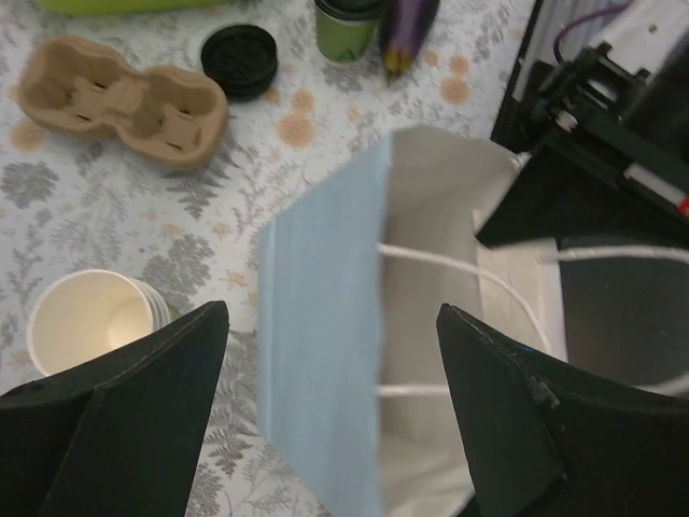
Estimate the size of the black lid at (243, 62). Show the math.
True span ≈ 8.9 cm
Edges: (202, 62), (277, 62)
Span in pixels = 277 - 202 = 75 px
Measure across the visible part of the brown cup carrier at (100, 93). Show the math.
True span ≈ 21.8 cm
Edges: (26, 71), (223, 131)
Span in pixels = sqrt((223 - 26)^2 + (131 - 71)^2) = 206 px
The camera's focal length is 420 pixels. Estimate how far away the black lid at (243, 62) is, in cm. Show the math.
Depth = focal length * true span / span in pixels = 420 * 8.9 / 75 = 49.8 cm
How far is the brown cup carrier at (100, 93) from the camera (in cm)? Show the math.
Depth = focal length * true span / span in pixels = 420 * 21.8 / 206 = 44.4 cm
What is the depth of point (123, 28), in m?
0.529
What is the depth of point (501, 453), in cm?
9.3
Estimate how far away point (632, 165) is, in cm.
21.7
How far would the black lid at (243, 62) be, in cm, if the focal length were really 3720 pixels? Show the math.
Depth = focal length * true span / span in pixels = 3720 * 8.9 / 75 = 441.4 cm
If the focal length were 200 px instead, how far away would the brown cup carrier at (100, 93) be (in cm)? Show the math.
Depth = focal length * true span / span in pixels = 200 * 21.8 / 206 = 21.2 cm
